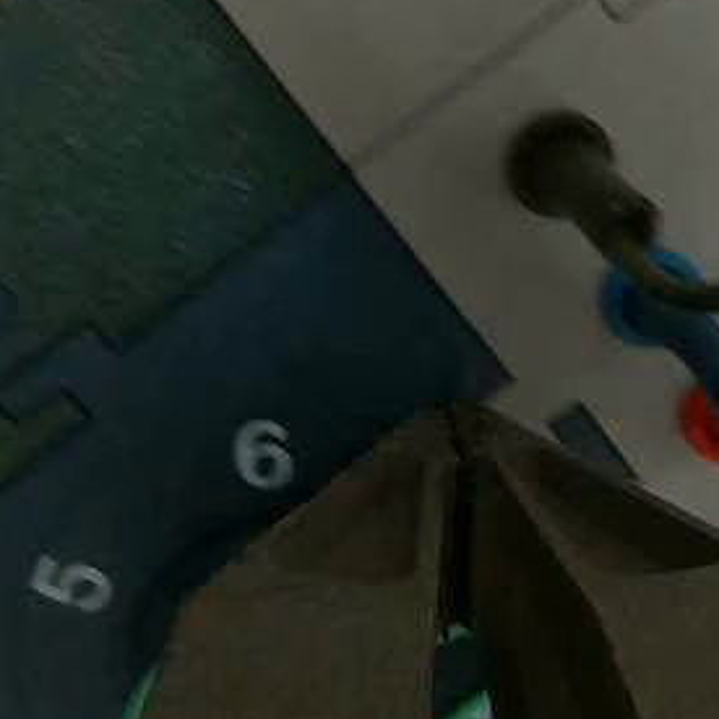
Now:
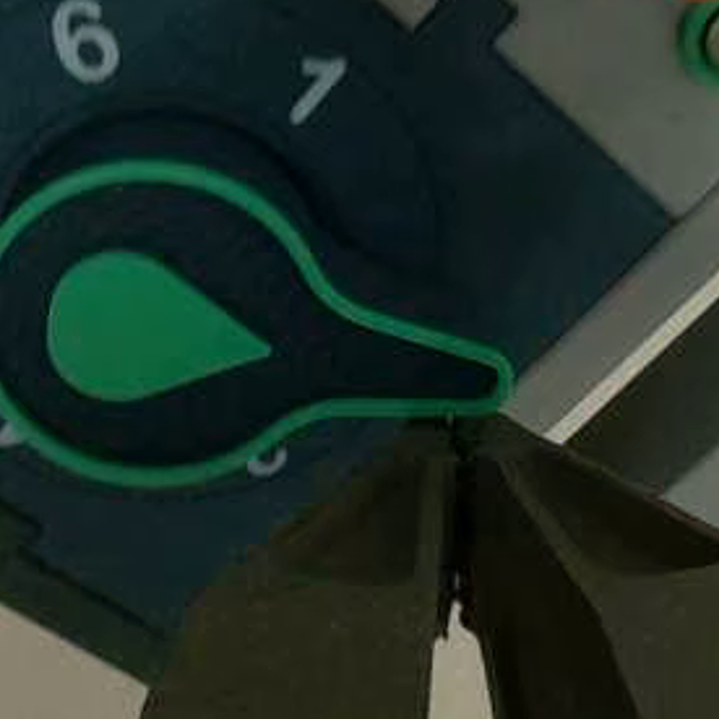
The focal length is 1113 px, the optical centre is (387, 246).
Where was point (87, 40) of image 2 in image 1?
[266, 455]
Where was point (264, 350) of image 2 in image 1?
out of view
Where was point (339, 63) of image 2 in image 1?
hidden
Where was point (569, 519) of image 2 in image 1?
on the gripper
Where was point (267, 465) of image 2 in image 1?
out of view
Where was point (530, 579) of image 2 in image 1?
on the gripper
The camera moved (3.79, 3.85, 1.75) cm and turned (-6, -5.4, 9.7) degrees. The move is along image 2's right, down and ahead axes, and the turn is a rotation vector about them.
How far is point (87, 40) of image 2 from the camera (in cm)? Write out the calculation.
Match in image 1: (266, 455)
Lens distortion: small
Without the rotation = (266, 455) rotated by (6, 5.4, -9.7) degrees = (398, 344)
Disparity in x = 398 - 87 = 311 px
Pixels from centre = 398 - 387 = 11 px
Depth = (focal length * move right - pixels from centre * move ahead) / disparity = (1113 * 3.79 - 11 * 1.75) / 311 = (4218.27 - 19.25) / 311 = 4199.02 / 311 = 13.5 cm
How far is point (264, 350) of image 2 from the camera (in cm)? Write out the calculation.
Match in image 1: out of view, so can't triangulate
Depth ~ 13.2 cm
